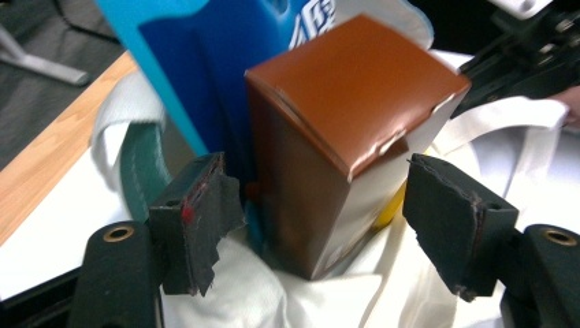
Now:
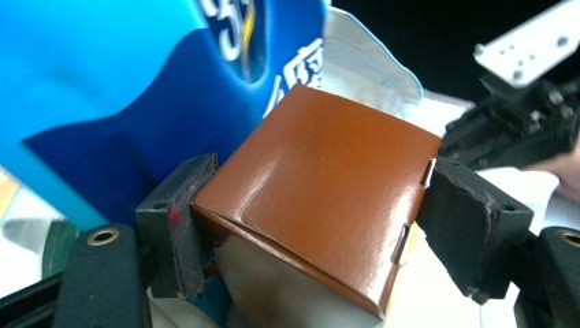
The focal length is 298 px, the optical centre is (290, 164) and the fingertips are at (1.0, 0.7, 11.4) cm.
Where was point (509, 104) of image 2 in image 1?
[521, 38]
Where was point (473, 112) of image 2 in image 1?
[486, 52]
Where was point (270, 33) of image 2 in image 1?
out of view
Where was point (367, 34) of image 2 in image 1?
out of view
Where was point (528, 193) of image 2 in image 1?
[536, 122]
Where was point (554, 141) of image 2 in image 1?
[564, 70]
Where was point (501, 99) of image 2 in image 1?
[513, 34]
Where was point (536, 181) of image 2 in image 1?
[544, 111]
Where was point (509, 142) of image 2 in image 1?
[519, 76]
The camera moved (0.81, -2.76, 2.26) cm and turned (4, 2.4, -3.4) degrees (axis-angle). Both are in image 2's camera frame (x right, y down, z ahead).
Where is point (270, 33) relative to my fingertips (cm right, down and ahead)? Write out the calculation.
Match in image 1: out of view, so can't triangulate
Estimated depth: about 13.6 cm
Right of the camera = (x - centre x) * depth / focal length = (270 - 290) * 13.6 / 298 = -0.9 cm
Down from the camera = (y - centre y) * depth / focal length = (33 - 164) * 13.6 / 298 = -6.0 cm
Offset = (right, down, depth) - fingertips = (-0.9, -6.0, 13.6) - (1.0, 0.7, 11.4) = (-1.9, -6.7, 2.2) cm
If I closed now, would that point be between the fingertips? no
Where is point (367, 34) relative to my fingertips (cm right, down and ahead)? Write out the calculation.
Match in image 1: out of view, so can't triangulate
Estimated depth: about 20.2 cm
Right of the camera = (x - centre x) * depth / focal length = (367 - 290) * 20.2 / 298 = 5.2 cm
Down from the camera = (y - centre y) * depth / focal length = (34 - 164) * 20.2 / 298 = -8.8 cm
Offset = (right, down, depth) - fingertips = (5.2, -8.8, 20.2) - (1.0, 0.7, 11.4) = (4.2, -9.5, 8.8) cm
If I closed now, would that point be between the fingertips? no
